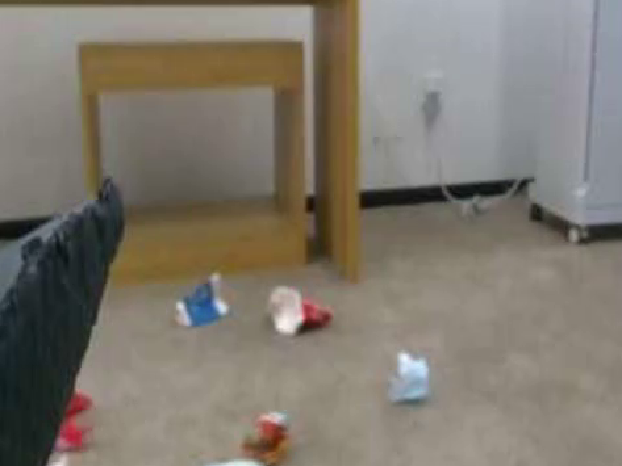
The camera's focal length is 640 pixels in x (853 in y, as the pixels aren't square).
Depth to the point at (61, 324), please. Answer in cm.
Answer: I'd estimate 8.5 cm.
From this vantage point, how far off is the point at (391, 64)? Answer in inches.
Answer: It's about 90.1 in away.
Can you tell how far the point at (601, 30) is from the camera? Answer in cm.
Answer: 181.7 cm or so.
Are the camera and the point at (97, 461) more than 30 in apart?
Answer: Yes
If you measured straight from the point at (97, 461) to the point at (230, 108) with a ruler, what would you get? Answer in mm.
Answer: approx 1274 mm
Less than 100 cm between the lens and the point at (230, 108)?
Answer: No
